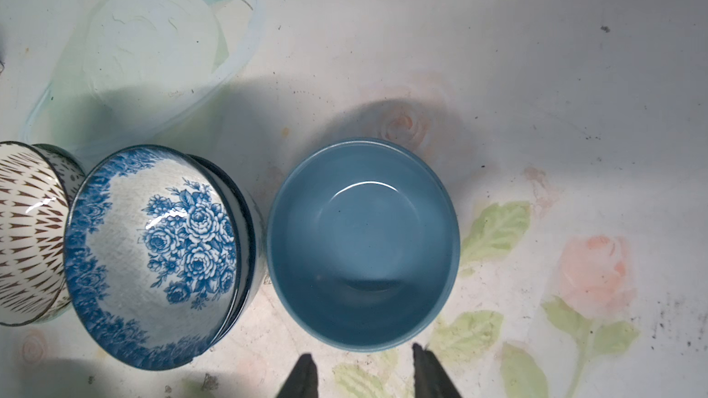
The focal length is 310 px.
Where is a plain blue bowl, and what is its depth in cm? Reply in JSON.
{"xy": [364, 244], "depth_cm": 21.5}
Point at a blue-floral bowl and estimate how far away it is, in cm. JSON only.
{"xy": [157, 254], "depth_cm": 21.5}
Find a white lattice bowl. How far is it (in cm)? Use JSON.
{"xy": [12, 233], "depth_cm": 23.5}
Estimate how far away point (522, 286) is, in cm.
20.1
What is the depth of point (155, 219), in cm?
21.4
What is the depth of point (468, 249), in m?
0.209
